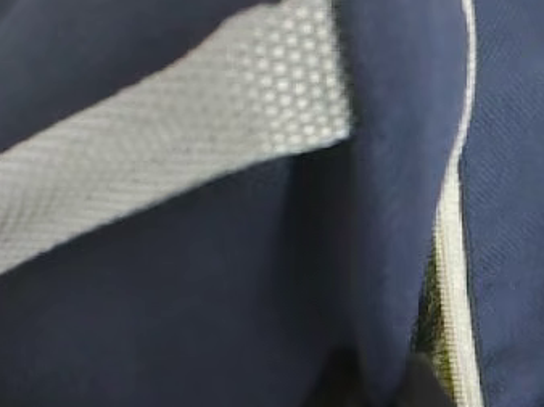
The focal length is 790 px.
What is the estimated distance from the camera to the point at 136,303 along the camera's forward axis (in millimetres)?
124

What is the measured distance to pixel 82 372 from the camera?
0.125 metres

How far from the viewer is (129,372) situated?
0.409 ft

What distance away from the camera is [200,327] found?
124 millimetres

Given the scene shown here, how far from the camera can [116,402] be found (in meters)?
0.125

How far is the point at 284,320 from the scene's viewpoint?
0.124 m

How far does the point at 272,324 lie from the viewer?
124 mm
